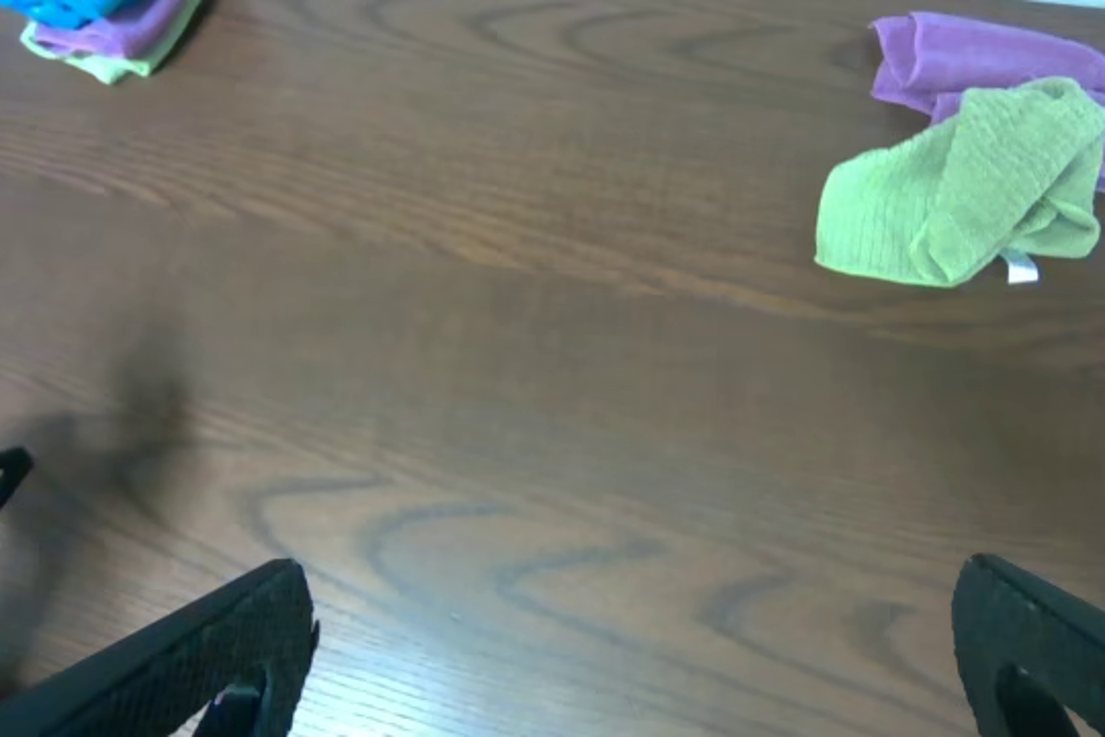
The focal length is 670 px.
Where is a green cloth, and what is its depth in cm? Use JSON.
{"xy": [962, 195], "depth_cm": 45.9}
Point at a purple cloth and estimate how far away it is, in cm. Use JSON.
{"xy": [948, 54], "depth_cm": 50.0}
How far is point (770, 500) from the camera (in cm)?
44.2
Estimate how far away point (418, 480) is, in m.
0.47
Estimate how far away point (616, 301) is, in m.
0.50
